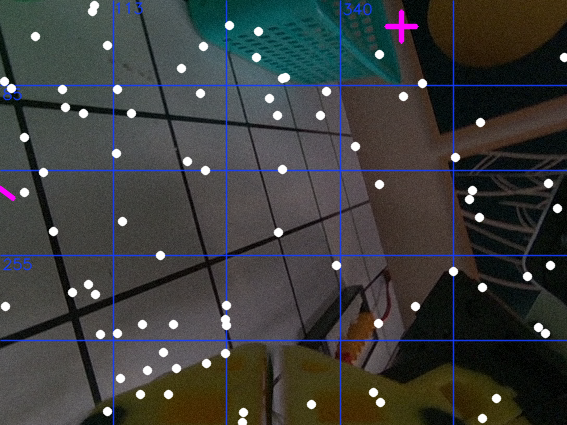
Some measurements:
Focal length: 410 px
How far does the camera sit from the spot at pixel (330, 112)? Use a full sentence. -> The range from the camera to the spot at pixel (330, 112) is 21.9 in.
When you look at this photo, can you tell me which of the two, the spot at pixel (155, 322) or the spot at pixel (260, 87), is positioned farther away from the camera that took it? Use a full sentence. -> Of the spot at pixel (155, 322) and the spot at pixel (260, 87), the one with the larger depth is the spot at pixel (260, 87).
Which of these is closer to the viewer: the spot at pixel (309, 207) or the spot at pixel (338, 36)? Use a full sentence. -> Between the spot at pixel (338, 36) and the spot at pixel (309, 207), the nearer to the camera turns out to be the spot at pixel (338, 36).
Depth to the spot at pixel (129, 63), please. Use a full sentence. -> The distance between the lens and the spot at pixel (129, 63) is 9.8 in.
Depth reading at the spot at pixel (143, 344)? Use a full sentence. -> The estimated depth of the spot at pixel (143, 344) from the camera is 8.3 in.
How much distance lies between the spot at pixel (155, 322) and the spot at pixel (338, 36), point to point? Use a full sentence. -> The spot at pixel (155, 322) and the spot at pixel (338, 36) sit about 8.7 in from each other.
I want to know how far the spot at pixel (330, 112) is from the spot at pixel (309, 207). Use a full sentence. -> The direct distance between the spot at pixel (330, 112) and the spot at pixel (309, 207) works out to 7.4 in.
